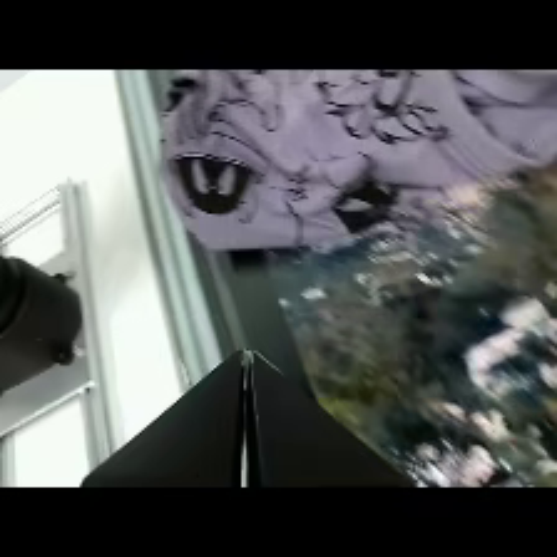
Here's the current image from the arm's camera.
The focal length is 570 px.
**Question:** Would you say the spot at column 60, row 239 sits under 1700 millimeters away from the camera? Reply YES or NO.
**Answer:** YES

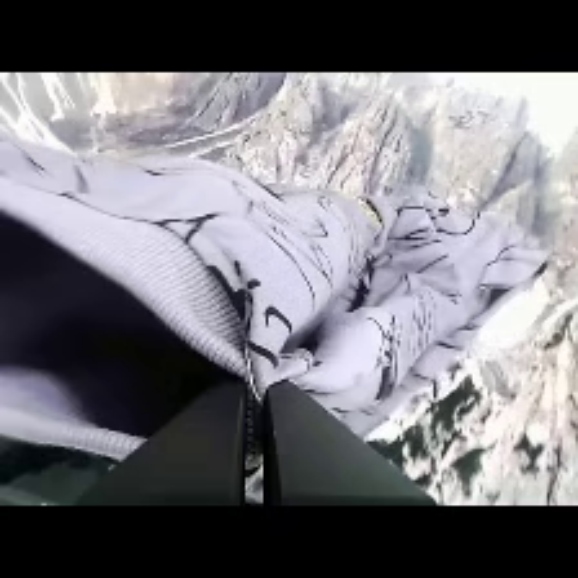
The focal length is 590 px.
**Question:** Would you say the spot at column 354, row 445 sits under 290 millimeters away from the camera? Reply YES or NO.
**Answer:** YES

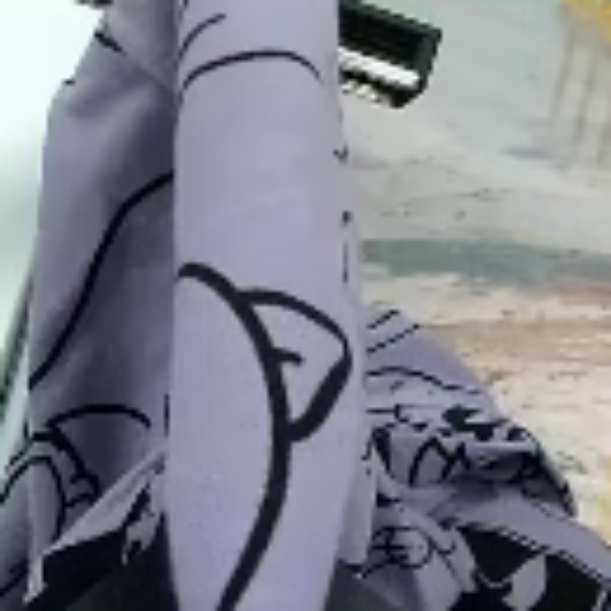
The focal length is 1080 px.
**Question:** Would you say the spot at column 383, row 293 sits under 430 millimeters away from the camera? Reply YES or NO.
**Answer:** NO

